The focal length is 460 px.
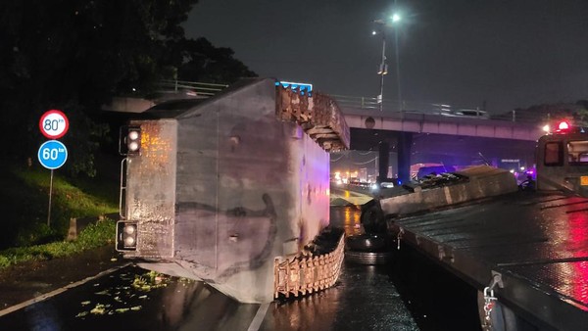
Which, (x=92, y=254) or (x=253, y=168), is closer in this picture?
(x=253, y=168)

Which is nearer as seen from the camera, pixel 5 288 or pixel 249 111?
pixel 249 111

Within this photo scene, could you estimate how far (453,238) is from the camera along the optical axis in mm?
4887

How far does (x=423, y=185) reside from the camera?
9.70 m

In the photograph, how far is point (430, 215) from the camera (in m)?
7.71

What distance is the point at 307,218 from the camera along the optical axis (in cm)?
739

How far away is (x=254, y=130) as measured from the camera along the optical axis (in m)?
6.02

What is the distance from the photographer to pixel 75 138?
15898 mm

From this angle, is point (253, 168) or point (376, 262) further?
point (376, 262)

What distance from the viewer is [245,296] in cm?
606

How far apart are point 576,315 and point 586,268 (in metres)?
1.05

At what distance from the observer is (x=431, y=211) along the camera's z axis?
348 inches

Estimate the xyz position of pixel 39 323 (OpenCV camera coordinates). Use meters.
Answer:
(-3.29, 2.05, 5.93)

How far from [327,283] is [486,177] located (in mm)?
3943

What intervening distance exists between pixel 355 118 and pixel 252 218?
3636 cm

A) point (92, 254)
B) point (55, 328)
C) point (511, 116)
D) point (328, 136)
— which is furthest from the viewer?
point (511, 116)

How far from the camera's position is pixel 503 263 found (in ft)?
11.3

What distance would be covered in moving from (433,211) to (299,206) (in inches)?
133

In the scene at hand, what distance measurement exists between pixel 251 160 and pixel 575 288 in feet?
13.2

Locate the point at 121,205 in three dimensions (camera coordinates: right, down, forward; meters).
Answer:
(-2.08, 0.48, 5.50)

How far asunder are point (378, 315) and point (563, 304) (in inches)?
152

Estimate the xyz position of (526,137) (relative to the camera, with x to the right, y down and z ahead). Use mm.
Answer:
(22782, -2734, 44781)

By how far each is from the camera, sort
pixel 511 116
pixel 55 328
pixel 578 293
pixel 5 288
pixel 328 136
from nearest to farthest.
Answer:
pixel 578 293 → pixel 55 328 → pixel 5 288 → pixel 328 136 → pixel 511 116
